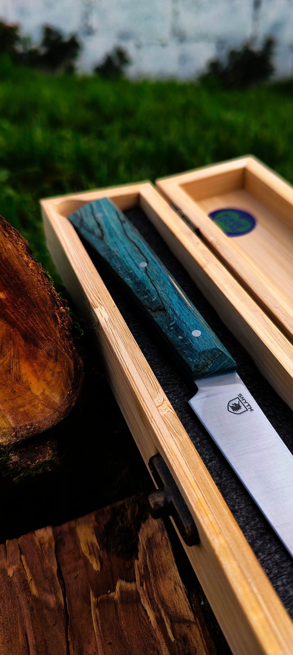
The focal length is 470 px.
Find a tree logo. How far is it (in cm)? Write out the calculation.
Pixel: (233, 221)
Endpoints: (209, 215), (254, 226)
Apparent size = √((254 − 209)² + (226 − 215)²) = 46 px
Physical size ≈ 3.4 cm
Depth = focal length × physical size / apparent size = 470 × 3.4 / 46 = 34.7 cm
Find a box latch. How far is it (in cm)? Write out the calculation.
Pixel: (171, 501)
Endpoints: (150, 458), (192, 545)
Apparent size = √((192 − 150)² + (545 − 458)²) = 97 px
Physical size ≈ 3.9 cm
Depth = focal length × physical size / apparent size = 470 × 3.9 / 97 = 18.9 cm
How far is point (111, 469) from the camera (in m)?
0.274
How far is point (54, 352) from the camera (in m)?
0.222
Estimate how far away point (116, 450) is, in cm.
27.5
